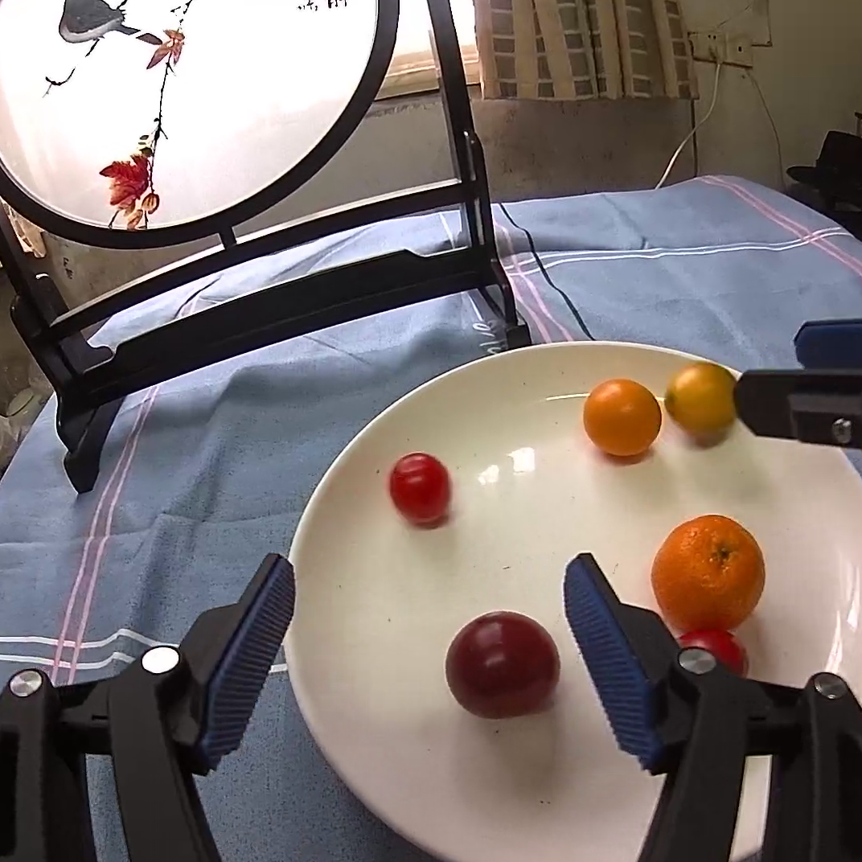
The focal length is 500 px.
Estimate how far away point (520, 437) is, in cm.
25.3
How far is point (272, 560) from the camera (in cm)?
11.0
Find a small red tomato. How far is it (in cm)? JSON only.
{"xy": [420, 487], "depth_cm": 20.8}
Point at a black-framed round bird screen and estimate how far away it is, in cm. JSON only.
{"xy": [178, 71], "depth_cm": 21.3}
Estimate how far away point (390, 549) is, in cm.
21.7
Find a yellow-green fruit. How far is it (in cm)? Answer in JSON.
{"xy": [701, 397], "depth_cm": 21.1}
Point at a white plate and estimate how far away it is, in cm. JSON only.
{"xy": [516, 819], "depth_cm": 12.3}
